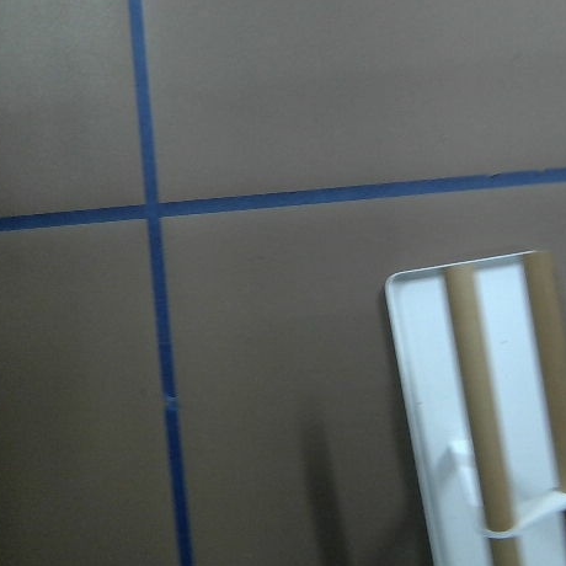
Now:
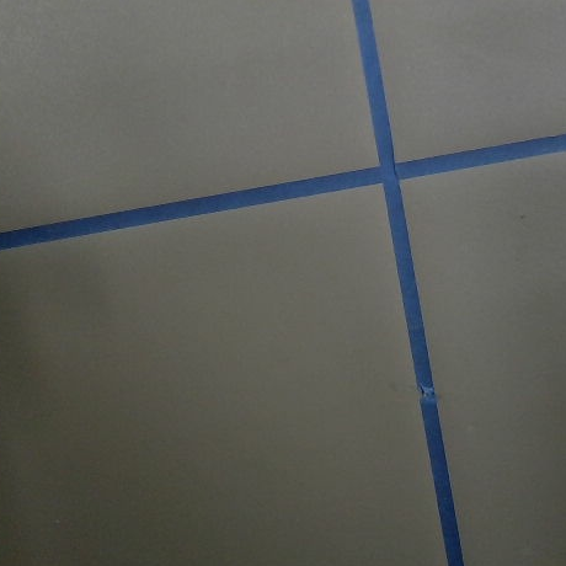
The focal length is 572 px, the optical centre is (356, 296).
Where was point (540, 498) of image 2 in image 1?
[259, 507]
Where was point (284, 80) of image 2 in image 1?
[75, 129]
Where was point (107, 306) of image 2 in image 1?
out of view
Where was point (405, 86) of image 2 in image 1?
[171, 140]
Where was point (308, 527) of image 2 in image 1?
[62, 505]
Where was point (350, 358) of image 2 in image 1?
[108, 365]
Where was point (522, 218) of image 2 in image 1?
[260, 259]
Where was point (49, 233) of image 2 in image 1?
out of view
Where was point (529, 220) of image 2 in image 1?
[266, 261]
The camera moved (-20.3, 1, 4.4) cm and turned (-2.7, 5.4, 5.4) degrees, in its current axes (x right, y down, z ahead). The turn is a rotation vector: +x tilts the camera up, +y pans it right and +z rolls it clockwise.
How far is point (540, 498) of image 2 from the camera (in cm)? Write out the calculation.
In image 1: (259, 507)
Lens distortion: small
Corrected for the turn = (259, 507) rotated by (2.7, -5.4, -5.4) degrees = (224, 491)
Parallax in x = 224 - 540 = -316 px
Pixels from centre = 224 - 356 = -132 px
Depth = (focal length * move right - pixels from centre * move ahead) / parallax = (572 * (-20.3) - (-132) * 4.4) / (-316) = (-11611.6 - (-580.8)) / (-316) = -11030.8 / (-316) = 34.9 cm
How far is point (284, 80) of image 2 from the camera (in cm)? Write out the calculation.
In image 1: (75, 129)
Lens distortion: small
Corrected for the turn = (75, 129) rotated by (2.7, -5.4, -5.4) degrees = (-17, 121)
Parallax in x = -17 - 284 = -301 px
Pixels from centre = -17 - 356 = -373 px
Depth = (focal length * move right - pixels from centre * move ahead) / parallax = (572 * (-20.3) - (-373) * 4.4) / (-301) = (-11611.6 - (-1641.2)) / (-301) = -9970.4 / (-301) = 33.1 cm
